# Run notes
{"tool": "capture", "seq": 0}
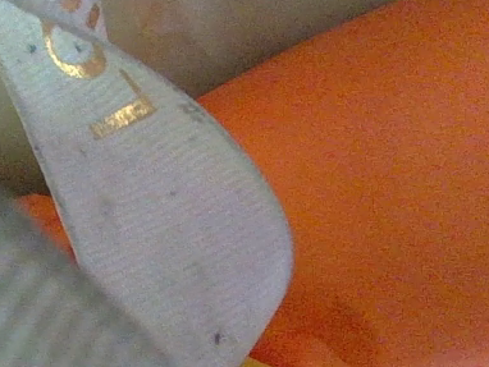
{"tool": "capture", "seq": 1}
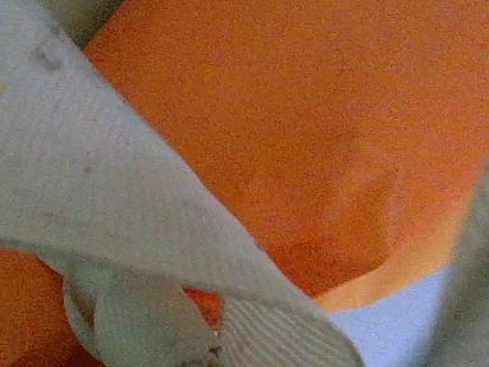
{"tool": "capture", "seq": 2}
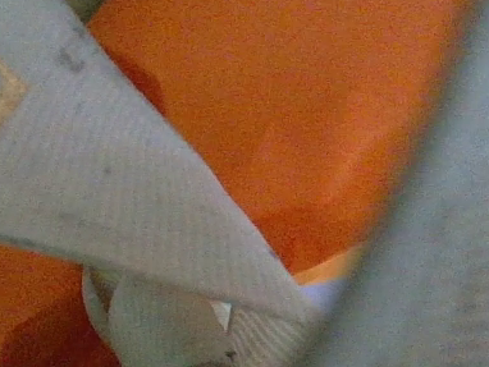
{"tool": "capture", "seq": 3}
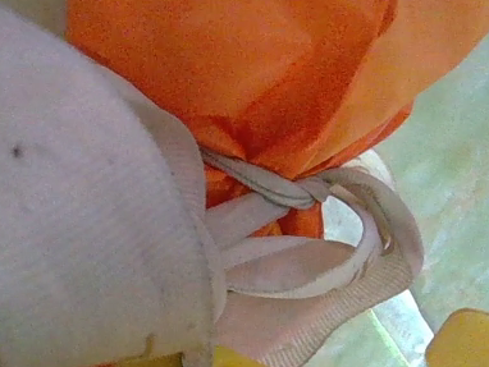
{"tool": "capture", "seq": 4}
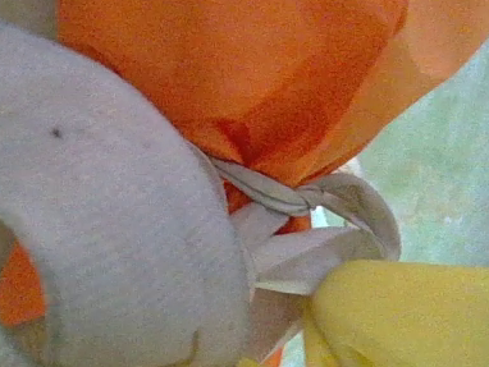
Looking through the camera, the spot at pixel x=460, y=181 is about 32 cm away.
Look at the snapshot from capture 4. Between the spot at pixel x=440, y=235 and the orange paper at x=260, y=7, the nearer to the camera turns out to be the orange paper at x=260, y=7.
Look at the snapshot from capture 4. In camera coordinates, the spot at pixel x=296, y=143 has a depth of 10 cm.
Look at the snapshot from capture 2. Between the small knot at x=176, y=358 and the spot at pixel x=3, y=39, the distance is 5 cm.
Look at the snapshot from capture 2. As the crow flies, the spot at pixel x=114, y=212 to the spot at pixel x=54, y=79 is 2 cm.
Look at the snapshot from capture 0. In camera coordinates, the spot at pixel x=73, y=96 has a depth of 7 cm.
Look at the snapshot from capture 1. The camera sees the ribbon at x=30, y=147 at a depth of 6 cm.
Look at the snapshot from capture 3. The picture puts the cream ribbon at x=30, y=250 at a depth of 6 cm.
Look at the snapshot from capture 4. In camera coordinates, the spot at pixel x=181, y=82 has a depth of 9 cm.
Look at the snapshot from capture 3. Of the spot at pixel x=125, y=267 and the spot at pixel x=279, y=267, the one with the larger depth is the spot at pixel x=279, y=267.
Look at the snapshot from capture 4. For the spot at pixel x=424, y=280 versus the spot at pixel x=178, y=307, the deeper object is the spot at pixel x=424, y=280.
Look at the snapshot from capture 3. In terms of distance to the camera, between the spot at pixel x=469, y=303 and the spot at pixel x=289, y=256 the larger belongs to the spot at pixel x=469, y=303.
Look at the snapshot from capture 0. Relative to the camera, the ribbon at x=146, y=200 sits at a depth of 7 cm.
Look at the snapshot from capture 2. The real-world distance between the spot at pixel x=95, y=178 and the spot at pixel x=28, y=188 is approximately 1 cm.
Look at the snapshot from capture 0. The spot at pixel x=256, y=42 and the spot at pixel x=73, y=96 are 5 cm apart.
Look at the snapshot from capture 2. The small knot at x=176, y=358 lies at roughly 7 cm from the camera.
